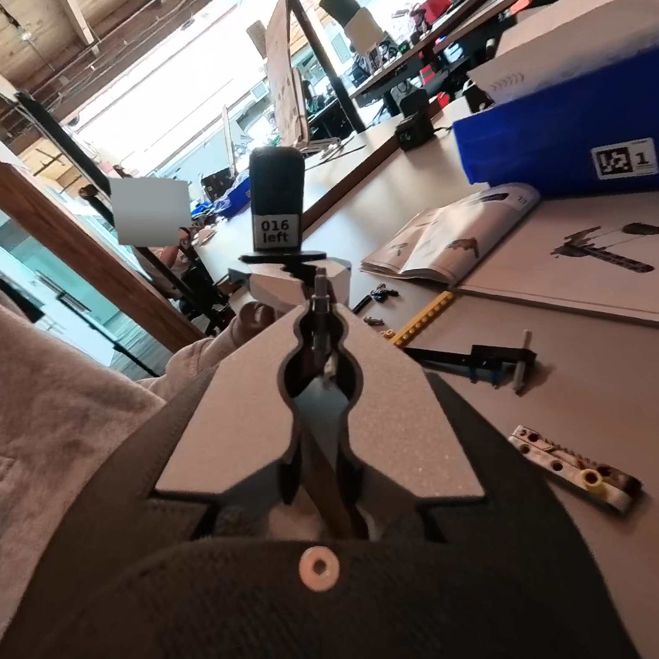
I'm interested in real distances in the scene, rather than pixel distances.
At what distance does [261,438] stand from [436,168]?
63.8cm

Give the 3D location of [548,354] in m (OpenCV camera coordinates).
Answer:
(0.142, 0.017, 0.223)

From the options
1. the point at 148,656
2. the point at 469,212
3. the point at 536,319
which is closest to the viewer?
the point at 148,656

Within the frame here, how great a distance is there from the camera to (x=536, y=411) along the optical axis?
0.20 meters

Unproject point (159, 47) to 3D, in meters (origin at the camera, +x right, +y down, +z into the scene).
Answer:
(-2.420, -3.984, 4.821)

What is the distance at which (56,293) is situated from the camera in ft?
5.90

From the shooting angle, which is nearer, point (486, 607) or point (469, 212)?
point (486, 607)

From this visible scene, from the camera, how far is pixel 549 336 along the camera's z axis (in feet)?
0.76

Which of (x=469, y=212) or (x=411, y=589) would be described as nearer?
(x=411, y=589)

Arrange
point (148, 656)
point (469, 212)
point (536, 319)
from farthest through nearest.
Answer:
point (469, 212), point (536, 319), point (148, 656)

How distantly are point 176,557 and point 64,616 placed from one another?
16 mm

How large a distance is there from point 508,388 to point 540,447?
1.97 inches

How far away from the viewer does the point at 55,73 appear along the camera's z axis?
14.444 ft

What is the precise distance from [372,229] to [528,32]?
315 mm

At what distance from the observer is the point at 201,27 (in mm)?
4930

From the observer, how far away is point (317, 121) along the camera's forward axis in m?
4.22

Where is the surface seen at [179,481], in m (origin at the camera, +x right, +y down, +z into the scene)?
(-0.029, 0.030, 0.065)

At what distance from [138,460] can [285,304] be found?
0.12m

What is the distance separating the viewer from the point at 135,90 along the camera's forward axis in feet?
16.07

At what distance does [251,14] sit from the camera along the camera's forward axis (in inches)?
198.62

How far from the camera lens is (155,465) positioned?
0.07 m

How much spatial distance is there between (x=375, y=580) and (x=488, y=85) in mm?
381
